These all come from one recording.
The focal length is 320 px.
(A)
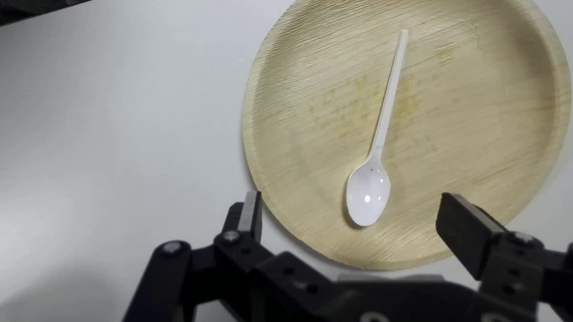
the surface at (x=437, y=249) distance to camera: 295 millimeters
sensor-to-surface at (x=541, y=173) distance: 273 millimeters
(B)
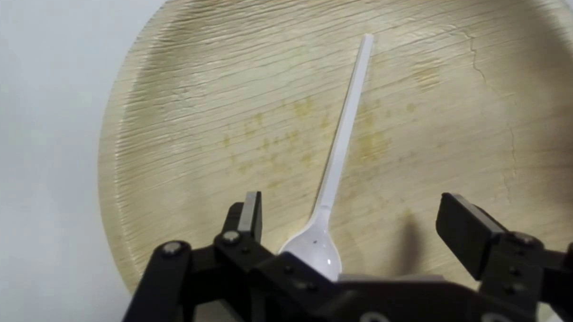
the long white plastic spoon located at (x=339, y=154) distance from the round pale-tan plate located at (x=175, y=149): 91 millimeters
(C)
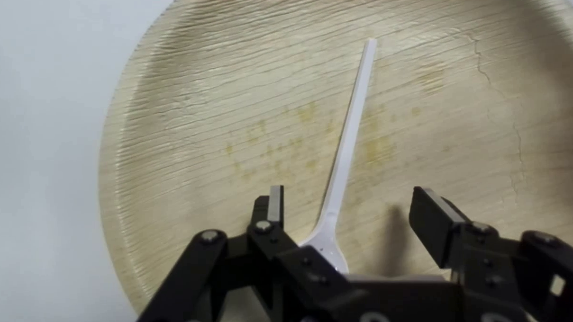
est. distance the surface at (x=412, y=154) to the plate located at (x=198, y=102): 121 millimeters
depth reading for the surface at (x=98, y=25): 175 millimeters
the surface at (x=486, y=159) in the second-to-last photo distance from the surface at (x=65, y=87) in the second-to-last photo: 239 millimeters
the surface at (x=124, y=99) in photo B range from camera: 161 millimeters
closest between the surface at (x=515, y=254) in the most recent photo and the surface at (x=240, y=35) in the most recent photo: The surface at (x=515, y=254) in the most recent photo
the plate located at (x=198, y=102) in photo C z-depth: 176 millimeters
